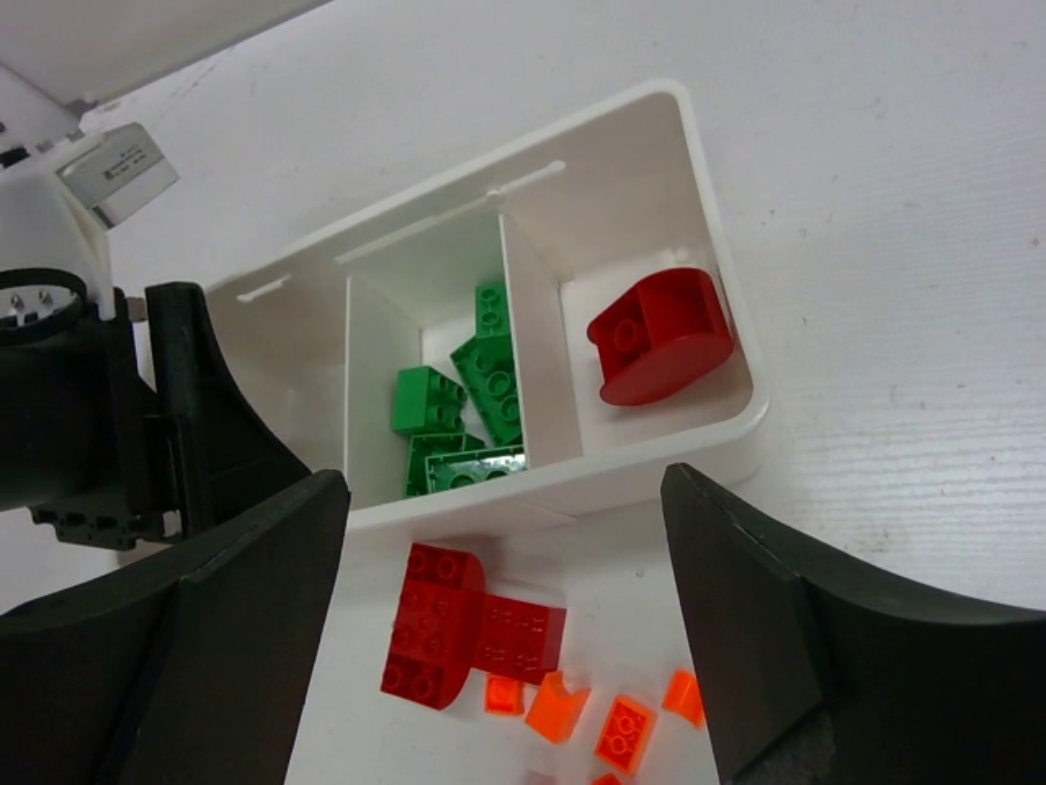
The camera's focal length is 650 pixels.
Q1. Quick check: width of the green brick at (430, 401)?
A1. 3.6 cm.

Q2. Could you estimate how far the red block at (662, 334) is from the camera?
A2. 24.6 cm.

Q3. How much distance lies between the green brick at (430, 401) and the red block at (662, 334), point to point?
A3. 12.0 cm.

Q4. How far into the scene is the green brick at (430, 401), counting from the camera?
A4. 31.1 cm.

